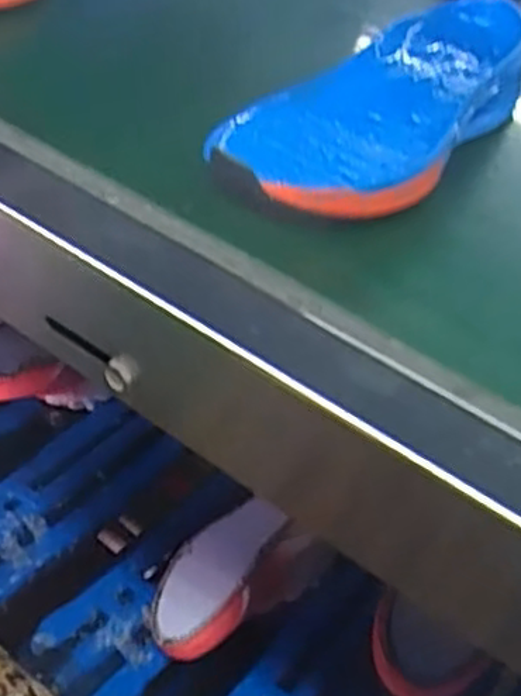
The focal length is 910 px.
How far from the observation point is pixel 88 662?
2.256 feet

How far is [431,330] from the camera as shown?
0.392 metres

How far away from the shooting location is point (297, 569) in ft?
2.441

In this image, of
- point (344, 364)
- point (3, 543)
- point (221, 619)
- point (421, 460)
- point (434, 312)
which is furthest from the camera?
point (3, 543)

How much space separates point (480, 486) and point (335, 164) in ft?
0.633

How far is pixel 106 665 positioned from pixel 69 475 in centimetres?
19.6

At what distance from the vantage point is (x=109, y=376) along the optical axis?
1.397 feet

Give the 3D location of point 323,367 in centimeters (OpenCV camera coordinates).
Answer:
(2.5, 0.8, 35.6)

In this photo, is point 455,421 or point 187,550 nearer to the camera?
point 455,421

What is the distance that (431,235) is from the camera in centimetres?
44.2

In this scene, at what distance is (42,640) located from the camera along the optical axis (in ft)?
2.282

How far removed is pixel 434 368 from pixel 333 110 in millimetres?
169

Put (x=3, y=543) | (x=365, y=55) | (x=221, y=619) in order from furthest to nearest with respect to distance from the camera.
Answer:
(x=3, y=543) > (x=221, y=619) > (x=365, y=55)

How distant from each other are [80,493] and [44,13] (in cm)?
42.0

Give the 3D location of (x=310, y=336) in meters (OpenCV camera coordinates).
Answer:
(0.020, -0.005, 0.372)

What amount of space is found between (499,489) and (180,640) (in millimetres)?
430

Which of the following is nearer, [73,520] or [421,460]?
[421,460]

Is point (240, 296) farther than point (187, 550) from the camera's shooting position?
No

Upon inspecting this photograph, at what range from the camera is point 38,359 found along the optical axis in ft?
2.674

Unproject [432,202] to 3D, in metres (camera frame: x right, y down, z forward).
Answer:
(0.087, -0.073, 0.462)

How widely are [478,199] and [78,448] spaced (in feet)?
1.654

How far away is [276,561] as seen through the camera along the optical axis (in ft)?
2.391

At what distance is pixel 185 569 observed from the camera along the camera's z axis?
2.380 ft
